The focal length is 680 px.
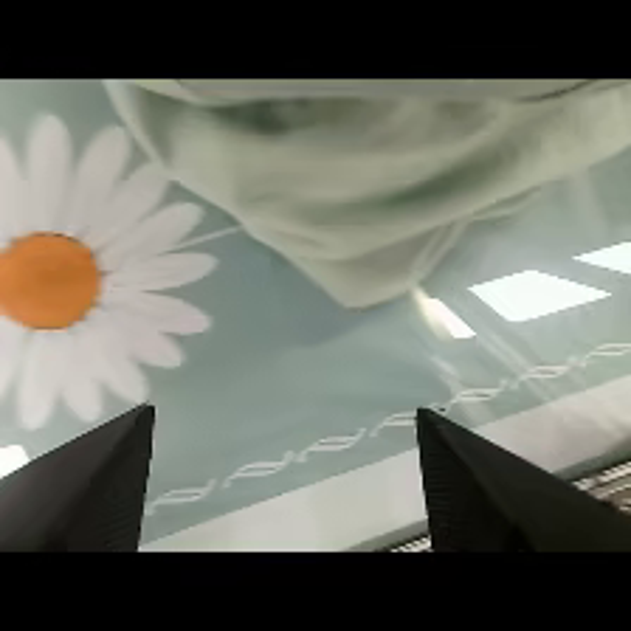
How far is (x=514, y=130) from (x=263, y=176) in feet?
0.333

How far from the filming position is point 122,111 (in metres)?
0.233

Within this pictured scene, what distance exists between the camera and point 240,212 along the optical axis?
10.10 inches

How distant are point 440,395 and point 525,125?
123mm

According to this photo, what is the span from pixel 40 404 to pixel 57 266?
58 millimetres

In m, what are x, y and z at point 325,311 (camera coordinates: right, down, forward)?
(0.013, -0.006, 0.281)

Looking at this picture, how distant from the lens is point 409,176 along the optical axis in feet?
0.872

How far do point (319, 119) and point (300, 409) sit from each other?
123 millimetres

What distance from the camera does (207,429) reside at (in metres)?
0.290

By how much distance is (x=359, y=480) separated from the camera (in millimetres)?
323

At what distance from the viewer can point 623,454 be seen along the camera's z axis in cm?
36.1

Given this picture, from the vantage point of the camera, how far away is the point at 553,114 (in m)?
0.268

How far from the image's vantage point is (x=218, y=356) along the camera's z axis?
0.910 feet

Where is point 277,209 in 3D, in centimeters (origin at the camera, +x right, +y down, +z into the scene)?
(-0.6, -4.5, 25.9)

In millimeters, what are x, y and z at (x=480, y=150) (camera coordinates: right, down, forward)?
(74, -70, 268)

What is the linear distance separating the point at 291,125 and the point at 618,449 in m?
0.247

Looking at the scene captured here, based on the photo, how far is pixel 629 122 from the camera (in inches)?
10.86

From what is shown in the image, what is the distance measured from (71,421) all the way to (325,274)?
0.118 m
